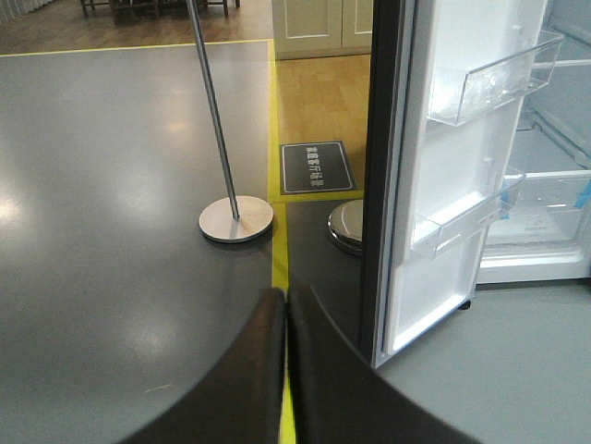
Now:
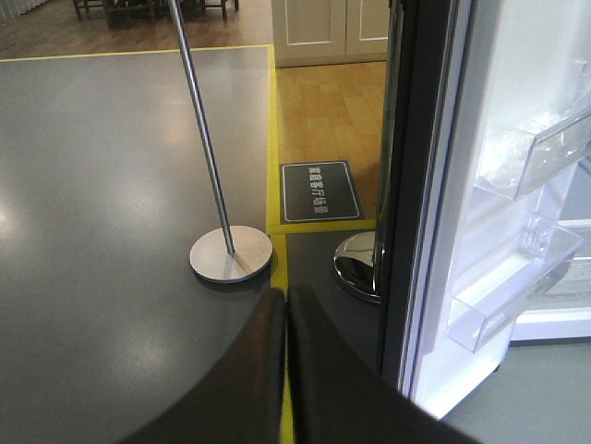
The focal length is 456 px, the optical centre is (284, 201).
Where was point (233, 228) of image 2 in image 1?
[238, 197]
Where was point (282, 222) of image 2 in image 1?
[281, 193]
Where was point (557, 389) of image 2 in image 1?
[519, 322]
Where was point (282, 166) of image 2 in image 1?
[281, 146]
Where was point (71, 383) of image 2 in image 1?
[98, 322]
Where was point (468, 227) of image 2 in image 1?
[428, 158]
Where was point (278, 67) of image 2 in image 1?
[278, 59]
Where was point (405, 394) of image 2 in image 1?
[383, 306]
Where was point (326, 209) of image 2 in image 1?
[322, 182]
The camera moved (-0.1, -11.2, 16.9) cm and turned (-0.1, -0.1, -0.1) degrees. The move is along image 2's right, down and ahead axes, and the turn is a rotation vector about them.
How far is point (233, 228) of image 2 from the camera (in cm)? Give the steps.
Same point in image 1: (238, 197)
Lens distortion: small
Corrected for the turn = (238, 197) rotated by (0.1, 0.1, 0.1) degrees = (239, 196)
Shift in y = 196 - 228 = -32 px
Pixels from centre = 196 - 201 = -5 px
Depth = (focal length · move down - pixels from centre · move ahead) / shift = (456 · (-11.2) - (-5) · 16.9) / (-32) = (-5107.2 - (-84.5)) / (-32) = -5022.7 / (-32) = 157.0 cm
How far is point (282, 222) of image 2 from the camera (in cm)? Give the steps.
Same point in image 1: (281, 193)
Lens distortion: small
Corrected for the turn = (281, 193) rotated by (0.1, 0.1, 0.1) degrees = (282, 192)
Shift in y = 192 - 222 = -30 px
Pixels from centre = 192 - 201 = -9 px
Depth = (focal length · move down - pixels from centre · move ahead) / shift = (456 · (-11.2) - (-9) · 16.9) / (-30) = (-5107.2 - (-152.1)) / (-30) = -4955.1 / (-30) = 165.2 cm
